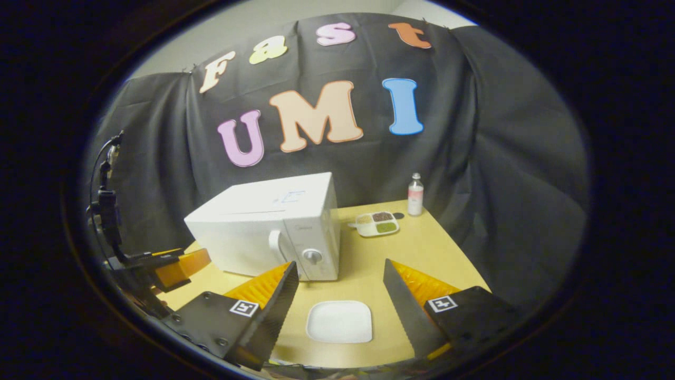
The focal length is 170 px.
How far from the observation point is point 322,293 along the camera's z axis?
365 mm

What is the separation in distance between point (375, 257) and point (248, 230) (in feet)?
1.200

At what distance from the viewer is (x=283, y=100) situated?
593mm

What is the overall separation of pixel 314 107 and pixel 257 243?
0.611 metres

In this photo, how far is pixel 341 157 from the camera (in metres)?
0.705

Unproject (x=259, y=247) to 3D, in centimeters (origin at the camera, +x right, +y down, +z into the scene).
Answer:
(-18.5, 14.2, 34.3)

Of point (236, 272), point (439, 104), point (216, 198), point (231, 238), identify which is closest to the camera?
point (231, 238)

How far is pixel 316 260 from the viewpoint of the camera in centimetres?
34.8

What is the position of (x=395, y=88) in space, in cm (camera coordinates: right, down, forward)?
(24.9, -52.2, 56.1)

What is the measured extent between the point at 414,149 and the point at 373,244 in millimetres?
498

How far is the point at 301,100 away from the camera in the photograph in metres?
0.596

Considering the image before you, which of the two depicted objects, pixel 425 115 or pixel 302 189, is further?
pixel 425 115

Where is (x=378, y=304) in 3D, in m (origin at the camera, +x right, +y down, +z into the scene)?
(0.093, 0.292, 0.305)

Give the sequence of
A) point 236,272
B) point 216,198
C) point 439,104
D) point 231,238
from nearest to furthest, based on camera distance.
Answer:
1. point 231,238
2. point 236,272
3. point 216,198
4. point 439,104

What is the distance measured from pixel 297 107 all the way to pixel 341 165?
0.353 m

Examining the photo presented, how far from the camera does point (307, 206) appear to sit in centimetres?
33.7

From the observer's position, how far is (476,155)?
0.597 meters

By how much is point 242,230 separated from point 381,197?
0.619 m

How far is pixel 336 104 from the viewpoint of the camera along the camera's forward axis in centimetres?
60.5

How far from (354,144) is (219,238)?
2.057 ft

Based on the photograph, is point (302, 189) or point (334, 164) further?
point (334, 164)

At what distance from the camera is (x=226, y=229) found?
1.067 ft

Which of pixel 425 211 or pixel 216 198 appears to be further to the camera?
pixel 425 211
